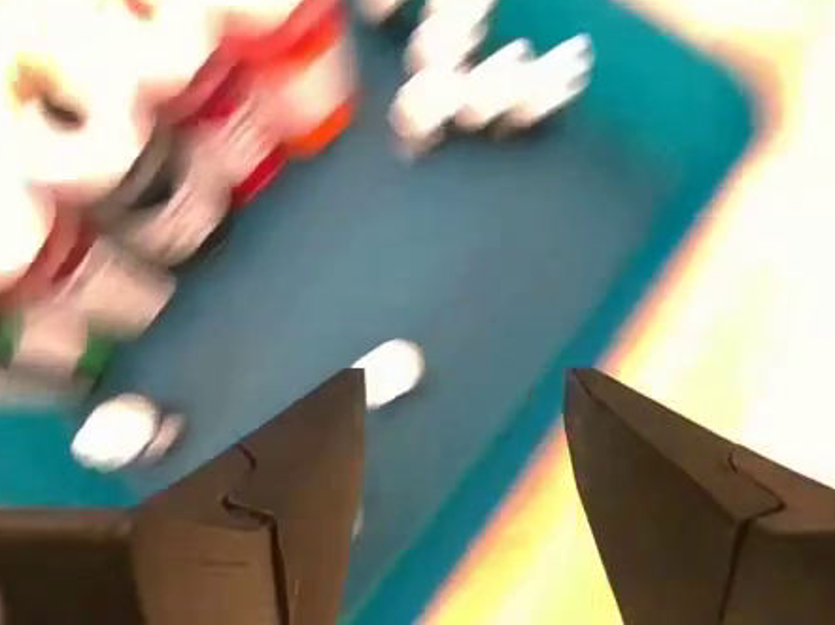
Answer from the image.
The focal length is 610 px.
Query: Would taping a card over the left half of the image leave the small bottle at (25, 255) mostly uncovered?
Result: No
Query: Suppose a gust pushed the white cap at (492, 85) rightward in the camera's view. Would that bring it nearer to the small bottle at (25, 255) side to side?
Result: No
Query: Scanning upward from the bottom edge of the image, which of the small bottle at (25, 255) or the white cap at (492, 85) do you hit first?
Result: The small bottle
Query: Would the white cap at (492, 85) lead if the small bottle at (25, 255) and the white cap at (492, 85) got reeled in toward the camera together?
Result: No
